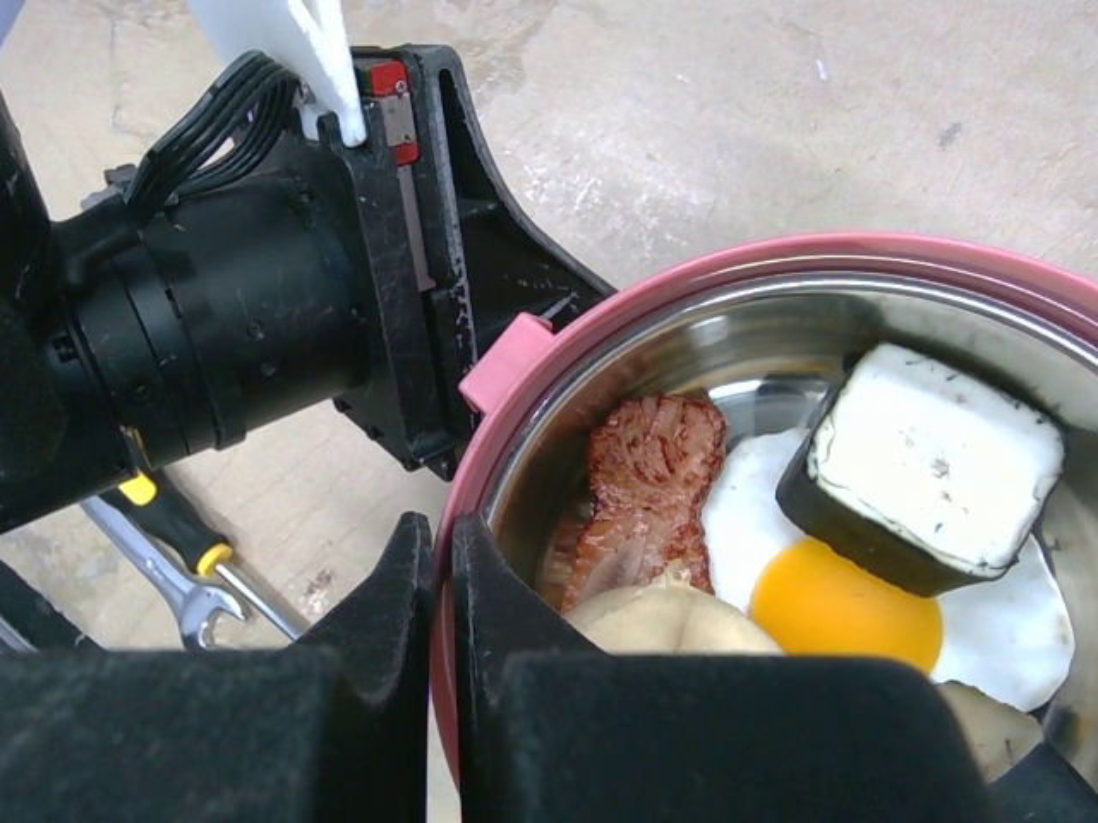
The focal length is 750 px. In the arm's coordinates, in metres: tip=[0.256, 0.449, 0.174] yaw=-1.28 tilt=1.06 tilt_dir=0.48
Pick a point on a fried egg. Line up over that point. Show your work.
Fried egg: at (982, 635)
Where the gripper would land: (579, 569)
Gap right in the picture ≈ 0.105 m
Gap up in the picture ≈ -0.017 m
Picture right, in the arm's axes = (cos(yaw), sin(yaw)) = (cos(-1.28), sin(-1.28)) = (0.287, -0.958)
Picture up, in the arm's axes = (-sin(yaw), cos(yaw)) = (0.958, 0.287)
Move = gap right * picture right + gap up * picture up = 0.105 * (0.287, -0.958) + (-0.017) * (0.958, 0.287) = (0.014, -0.105) m
Target = tip + move = (0.256, 0.449) + (0.014, -0.105) = (0.270, 0.344) m
Distance to move = sqrt(0.014^2 + (-0.105)^2) = 0.106 m
Lined up before moving (within 0.02 m)? 0.106 >= 0.02, so no
